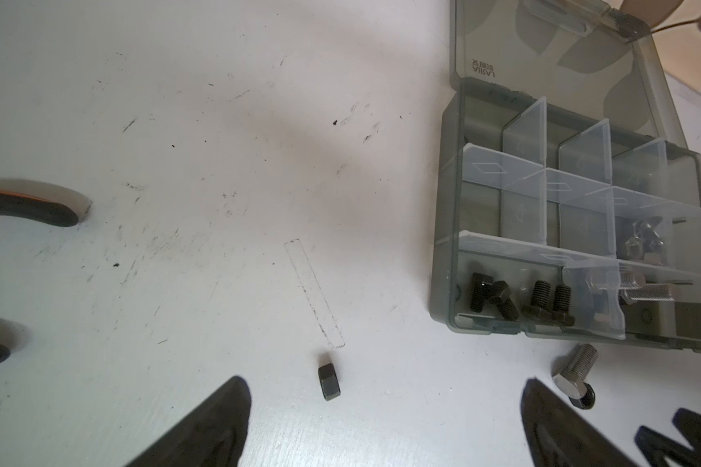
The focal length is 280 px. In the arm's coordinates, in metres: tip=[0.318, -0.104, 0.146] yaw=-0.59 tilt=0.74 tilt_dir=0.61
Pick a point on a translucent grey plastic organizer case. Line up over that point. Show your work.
Translucent grey plastic organizer case: pixel (566, 159)
Going straight down, the gripper lands at: (334, 341)
Offset right in the picture ≈ 0.243 m
Offset up in the picture ≈ 0.170 m
Picture right, in the arm's axes = (cos(yaw), sin(yaw)) = (cos(-0.59), sin(-0.59)) = (0.831, -0.556)
Picture up, in the arm's axes = (-sin(yaw), cos(yaw)) = (0.556, 0.831)
Move = offset right × picture right + offset up × picture up = 0.243 × (0.831, -0.556) + 0.170 × (0.556, 0.831) = (0.296, 0.006) m
Target = tip + move = (0.318, -0.104) + (0.296, 0.006) = (0.614, -0.098) m
Length of the move = √(0.296² + 0.006²) = 0.296 m
Lined up before the move (within 0.02 m)? 0.296 ≥ 0.02, so no
